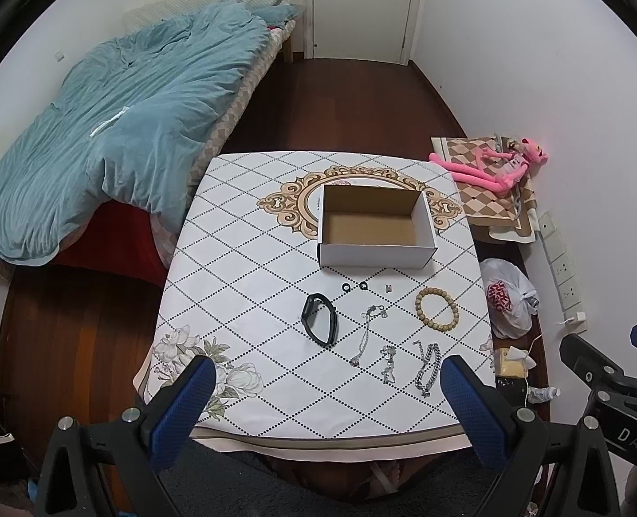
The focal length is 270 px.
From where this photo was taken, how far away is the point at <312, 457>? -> 0.312 metres
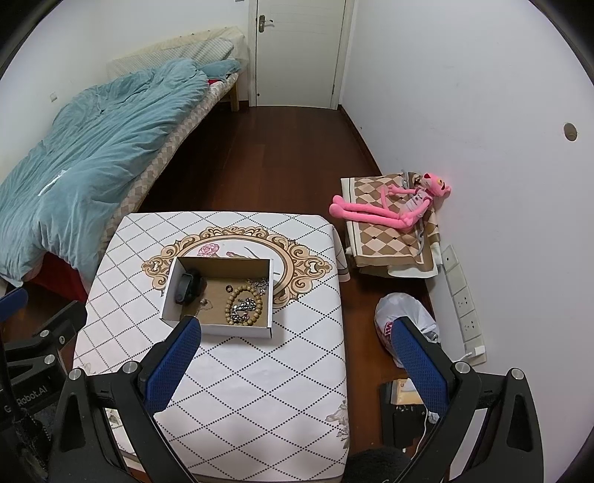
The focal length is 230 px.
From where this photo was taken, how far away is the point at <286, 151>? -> 1.527 metres
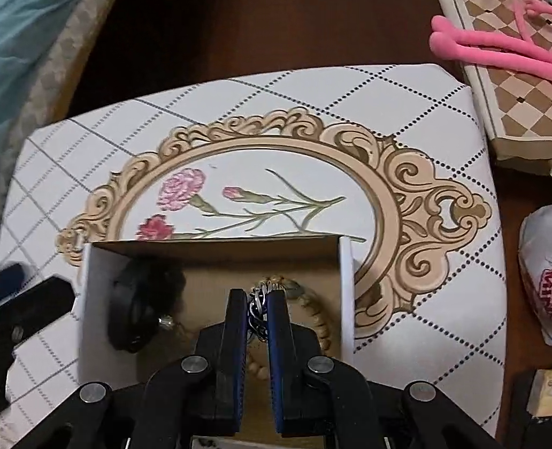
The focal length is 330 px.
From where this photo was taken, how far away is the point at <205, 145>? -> 0.292 metres
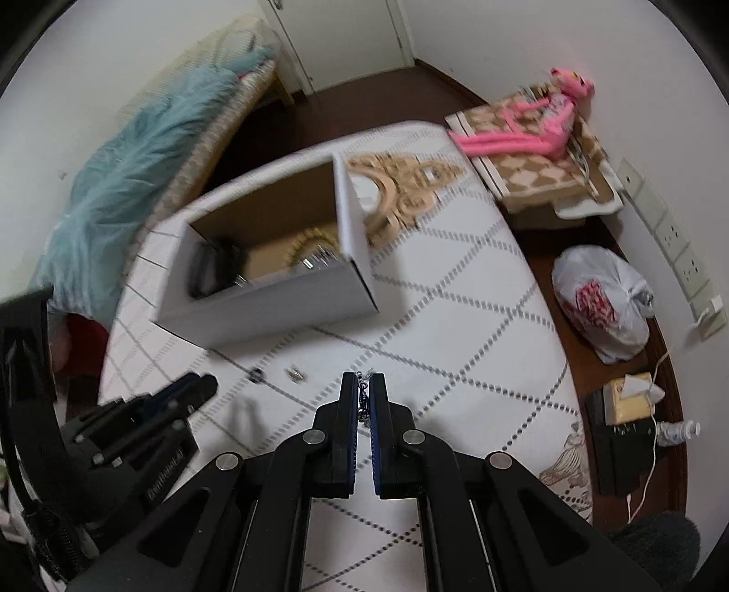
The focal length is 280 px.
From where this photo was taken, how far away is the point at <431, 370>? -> 0.183 metres
